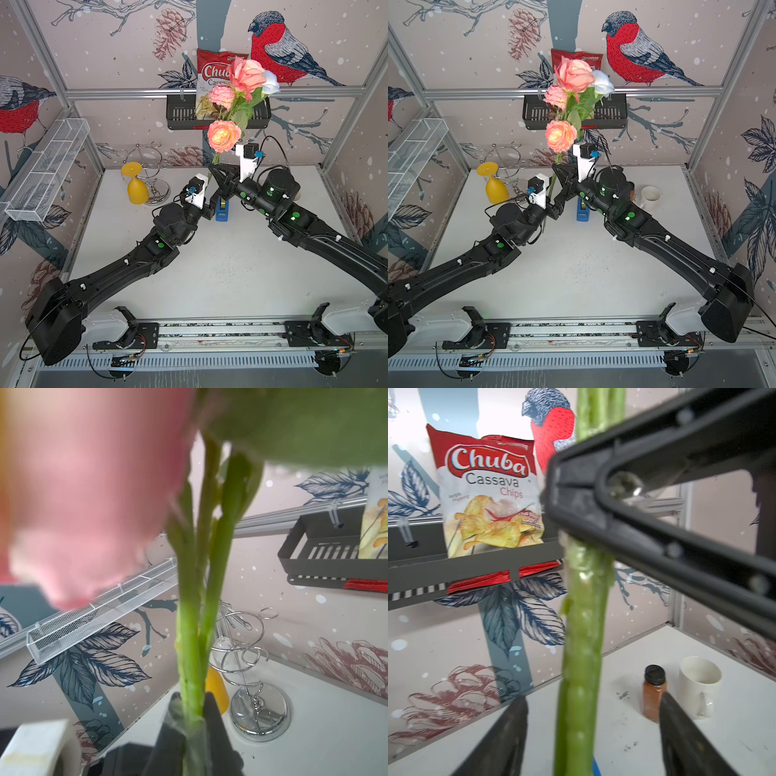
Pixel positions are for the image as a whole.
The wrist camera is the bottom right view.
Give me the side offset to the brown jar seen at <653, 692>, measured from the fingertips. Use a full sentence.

Seen from the wrist camera, the brown jar seen at <653, 692> is offset from the fingertips by 12.9 centimeters to the right.

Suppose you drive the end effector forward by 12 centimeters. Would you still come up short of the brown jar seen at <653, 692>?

Yep

